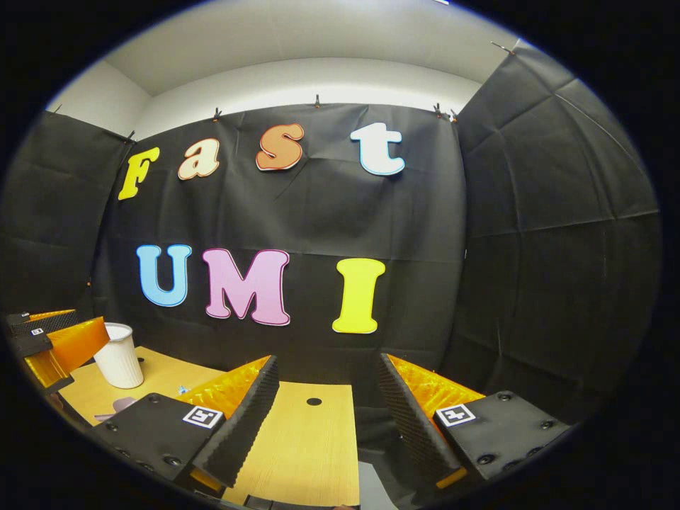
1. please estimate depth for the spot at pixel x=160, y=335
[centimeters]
77.5
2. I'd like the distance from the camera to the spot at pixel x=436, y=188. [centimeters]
79.2
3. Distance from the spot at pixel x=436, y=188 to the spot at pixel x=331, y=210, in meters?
0.424
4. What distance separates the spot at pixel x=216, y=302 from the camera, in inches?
30.9
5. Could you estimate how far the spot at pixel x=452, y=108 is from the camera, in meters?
0.799
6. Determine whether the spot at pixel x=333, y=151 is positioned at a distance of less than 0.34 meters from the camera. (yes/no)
no
